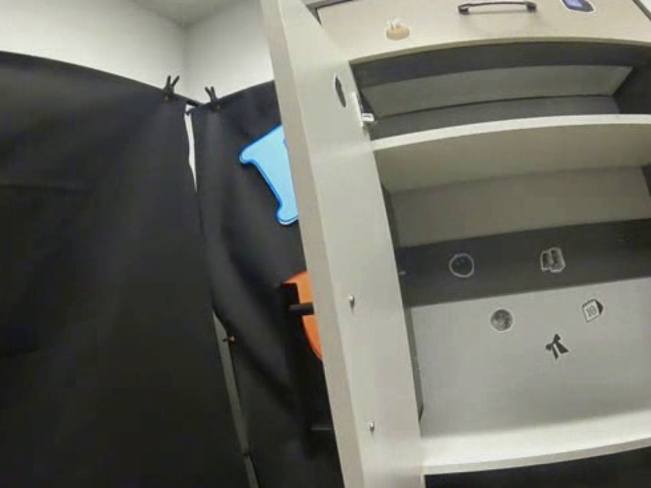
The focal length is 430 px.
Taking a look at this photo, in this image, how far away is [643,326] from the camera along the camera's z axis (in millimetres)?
633

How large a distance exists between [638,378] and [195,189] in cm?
130.7

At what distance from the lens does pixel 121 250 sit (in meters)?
1.015

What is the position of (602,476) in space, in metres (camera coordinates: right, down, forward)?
(0.535, 0.459, 0.561)

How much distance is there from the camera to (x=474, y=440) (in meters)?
0.527

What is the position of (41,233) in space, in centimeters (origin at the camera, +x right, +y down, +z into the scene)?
(-64.5, -6.8, 82.9)

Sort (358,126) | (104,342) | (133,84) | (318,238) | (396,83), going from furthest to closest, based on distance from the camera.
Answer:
1. (133,84)
2. (104,342)
3. (396,83)
4. (358,126)
5. (318,238)

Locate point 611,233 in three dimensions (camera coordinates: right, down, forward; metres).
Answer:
(0.535, -0.056, 0.680)

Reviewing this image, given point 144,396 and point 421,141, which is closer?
point 421,141

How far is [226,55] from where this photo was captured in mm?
1877

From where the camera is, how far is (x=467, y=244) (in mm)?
754

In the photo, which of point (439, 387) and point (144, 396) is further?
point (144, 396)

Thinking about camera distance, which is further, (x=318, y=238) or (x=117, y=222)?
(x=117, y=222)

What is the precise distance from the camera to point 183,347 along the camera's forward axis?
1103mm

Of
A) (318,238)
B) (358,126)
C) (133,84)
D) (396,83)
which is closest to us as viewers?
(318,238)

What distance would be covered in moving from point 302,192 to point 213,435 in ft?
3.669

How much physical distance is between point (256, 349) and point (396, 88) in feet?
3.006

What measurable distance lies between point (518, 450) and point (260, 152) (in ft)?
3.817

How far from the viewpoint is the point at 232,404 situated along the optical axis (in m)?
1.210

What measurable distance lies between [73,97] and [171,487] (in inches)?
48.34

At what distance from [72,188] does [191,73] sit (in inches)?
50.80

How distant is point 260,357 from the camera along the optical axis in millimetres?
1221

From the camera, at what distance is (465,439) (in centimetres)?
54.2
